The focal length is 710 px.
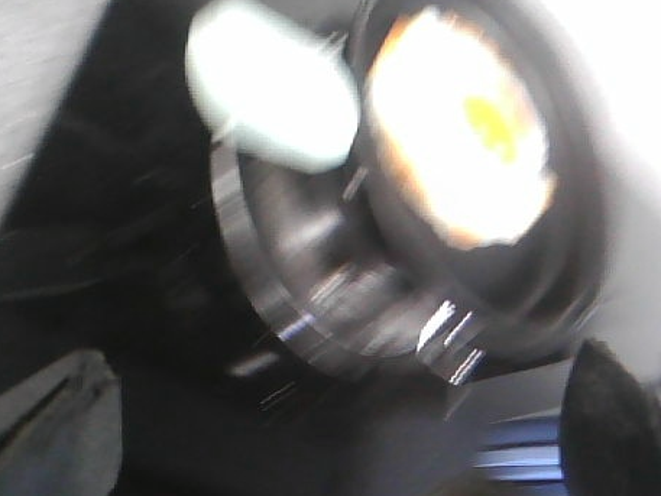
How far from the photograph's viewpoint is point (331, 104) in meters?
0.207

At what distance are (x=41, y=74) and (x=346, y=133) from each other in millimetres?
127

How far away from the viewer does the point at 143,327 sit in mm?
264

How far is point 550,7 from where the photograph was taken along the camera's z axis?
55.9 centimetres

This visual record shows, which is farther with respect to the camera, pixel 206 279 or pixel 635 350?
pixel 635 350

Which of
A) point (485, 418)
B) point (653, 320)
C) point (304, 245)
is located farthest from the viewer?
point (653, 320)

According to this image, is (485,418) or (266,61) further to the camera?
(485,418)

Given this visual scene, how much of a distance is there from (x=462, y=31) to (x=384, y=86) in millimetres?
64

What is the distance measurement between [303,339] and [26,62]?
14.8cm

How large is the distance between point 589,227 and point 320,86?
0.605ft

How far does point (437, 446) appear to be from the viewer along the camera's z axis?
35.4 cm

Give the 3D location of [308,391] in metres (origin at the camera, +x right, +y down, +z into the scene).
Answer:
(-0.009, 0.062, 0.308)

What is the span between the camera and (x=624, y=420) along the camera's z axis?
0.089 m

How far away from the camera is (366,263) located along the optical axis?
30.1cm

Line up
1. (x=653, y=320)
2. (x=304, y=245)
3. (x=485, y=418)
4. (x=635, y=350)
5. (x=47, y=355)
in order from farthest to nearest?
(x=653, y=320) > (x=635, y=350) > (x=485, y=418) > (x=304, y=245) > (x=47, y=355)

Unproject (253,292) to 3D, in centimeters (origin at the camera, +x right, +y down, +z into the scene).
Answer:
(-3.1, 1.8, 29.0)

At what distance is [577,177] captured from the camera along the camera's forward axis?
13.41 inches

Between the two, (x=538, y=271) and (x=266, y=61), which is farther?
(x=538, y=271)

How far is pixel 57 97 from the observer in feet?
0.876

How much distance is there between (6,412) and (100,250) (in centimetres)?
18.6

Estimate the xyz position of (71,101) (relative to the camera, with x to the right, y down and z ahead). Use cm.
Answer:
(-9.6, -5.4, 27.0)

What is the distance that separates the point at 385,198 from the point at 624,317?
342mm

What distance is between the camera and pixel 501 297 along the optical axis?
303 millimetres
